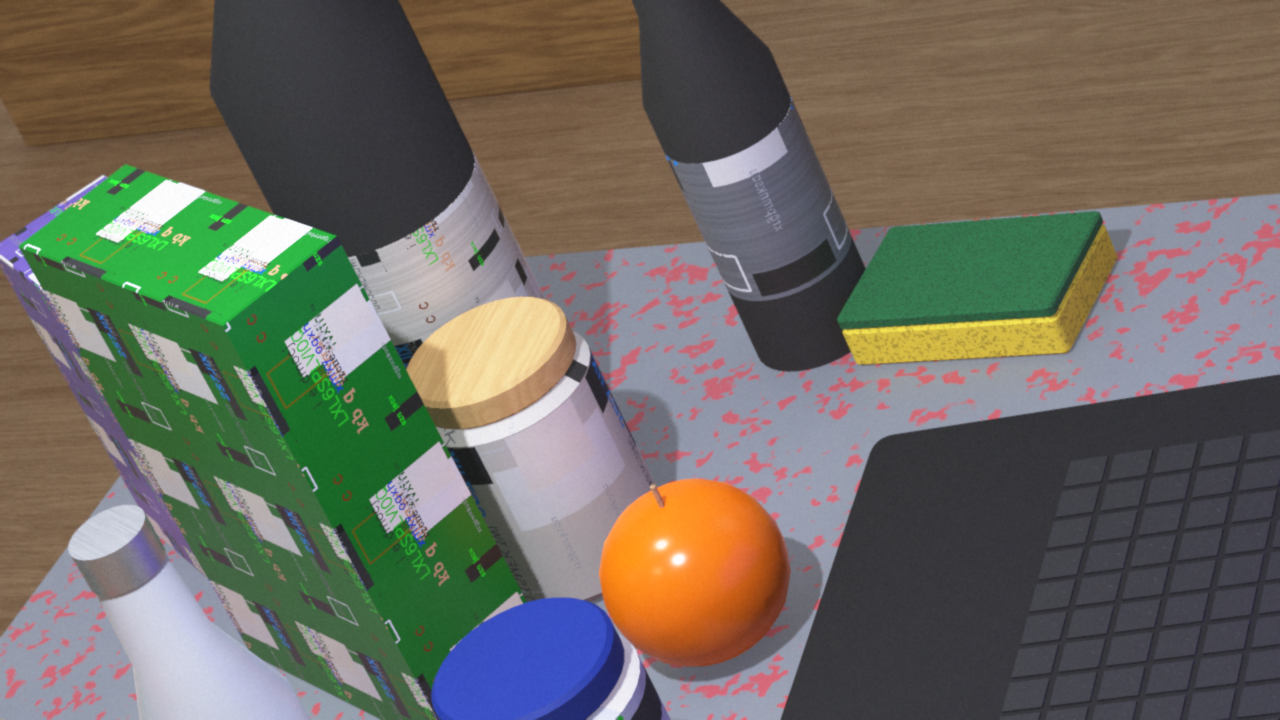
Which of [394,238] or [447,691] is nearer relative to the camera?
[447,691]

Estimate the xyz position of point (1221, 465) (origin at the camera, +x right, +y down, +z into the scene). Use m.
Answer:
(0.229, 0.041, 1.561)

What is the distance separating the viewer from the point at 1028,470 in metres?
1.61

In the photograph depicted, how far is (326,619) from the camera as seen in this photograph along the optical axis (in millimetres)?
1635

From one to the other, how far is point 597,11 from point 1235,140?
682 millimetres

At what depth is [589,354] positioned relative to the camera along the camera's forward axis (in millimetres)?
1649

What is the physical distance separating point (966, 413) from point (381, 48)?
11.47 inches

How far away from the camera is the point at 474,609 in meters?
1.61

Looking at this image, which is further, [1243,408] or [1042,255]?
[1042,255]

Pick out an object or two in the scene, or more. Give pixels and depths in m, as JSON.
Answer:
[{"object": "sponge", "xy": [978, 289], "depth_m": 1.704}]

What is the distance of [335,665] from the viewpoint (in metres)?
1.66

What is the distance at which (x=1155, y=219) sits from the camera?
1.75 metres

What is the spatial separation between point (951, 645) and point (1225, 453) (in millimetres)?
136

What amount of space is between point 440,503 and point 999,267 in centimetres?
28.3

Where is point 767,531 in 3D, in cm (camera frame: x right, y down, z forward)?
(5.1, 6.8, 158.1)

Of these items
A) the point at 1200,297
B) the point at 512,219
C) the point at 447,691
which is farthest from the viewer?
the point at 512,219

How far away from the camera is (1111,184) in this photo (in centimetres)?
315.5

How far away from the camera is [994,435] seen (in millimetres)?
1638
